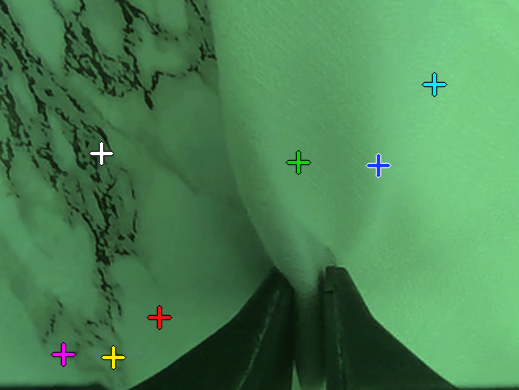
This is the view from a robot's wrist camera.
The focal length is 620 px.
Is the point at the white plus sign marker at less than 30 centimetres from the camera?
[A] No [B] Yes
B
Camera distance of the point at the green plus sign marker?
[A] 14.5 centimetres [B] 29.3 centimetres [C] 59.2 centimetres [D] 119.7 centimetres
A
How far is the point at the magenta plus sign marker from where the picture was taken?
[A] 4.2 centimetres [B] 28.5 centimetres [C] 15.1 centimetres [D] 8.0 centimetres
C
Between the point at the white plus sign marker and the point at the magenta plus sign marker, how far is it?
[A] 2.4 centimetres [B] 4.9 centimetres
B
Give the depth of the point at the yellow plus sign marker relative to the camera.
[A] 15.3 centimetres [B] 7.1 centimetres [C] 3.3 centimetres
A
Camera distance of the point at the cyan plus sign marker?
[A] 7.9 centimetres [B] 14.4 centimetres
B
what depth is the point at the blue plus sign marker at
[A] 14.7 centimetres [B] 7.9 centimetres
A
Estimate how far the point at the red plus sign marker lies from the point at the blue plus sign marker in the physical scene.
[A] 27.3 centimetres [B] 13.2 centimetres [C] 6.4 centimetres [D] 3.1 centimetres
C
